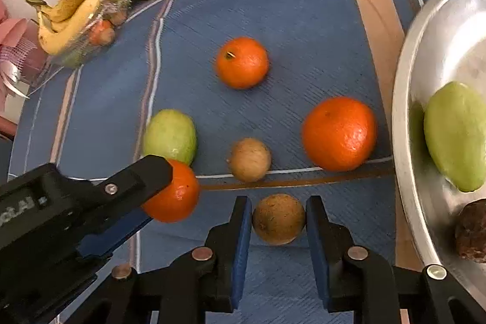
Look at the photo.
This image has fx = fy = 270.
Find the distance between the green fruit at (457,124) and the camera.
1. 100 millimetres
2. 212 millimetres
1. 100 millimetres
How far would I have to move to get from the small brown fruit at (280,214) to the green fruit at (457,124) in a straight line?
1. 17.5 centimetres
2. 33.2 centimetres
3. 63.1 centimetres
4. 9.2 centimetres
4. 9.2 centimetres
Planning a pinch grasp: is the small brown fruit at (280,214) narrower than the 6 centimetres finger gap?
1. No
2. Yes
2. Yes
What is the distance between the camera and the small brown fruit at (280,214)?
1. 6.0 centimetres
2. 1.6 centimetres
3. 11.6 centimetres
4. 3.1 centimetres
3. 11.6 centimetres
